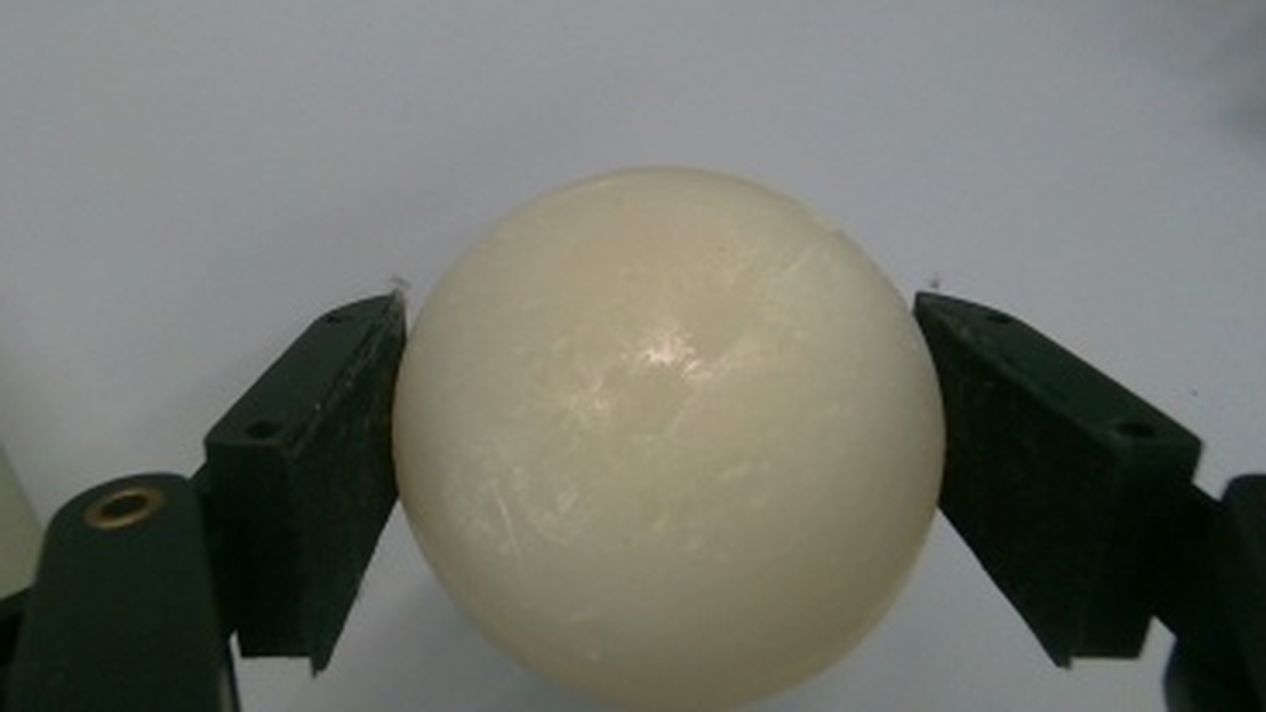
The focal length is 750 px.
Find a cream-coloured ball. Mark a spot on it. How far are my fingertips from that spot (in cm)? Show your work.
Where the fingertips would meet: pixel (645, 342), depth ≈ 11.2 cm
Cream-coloured ball: pixel (672, 407), depth ≈ 7.4 cm
Ahead = object depth - fingertip depth = 7.4 - 11.2 = -3.8 cm
Right of the fingertips ≈ -0.1 cm
Down from the fingertips ≈ 0.4 cm
Straight-line distance = sqrt(ahead^2 + right^2 + down^2) = sqrt((-3.8)^2 + (-0.1)^2 + 0.4^2) = 3.8 cm
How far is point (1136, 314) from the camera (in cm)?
19.2
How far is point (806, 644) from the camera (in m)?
0.071
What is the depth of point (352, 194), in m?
0.205
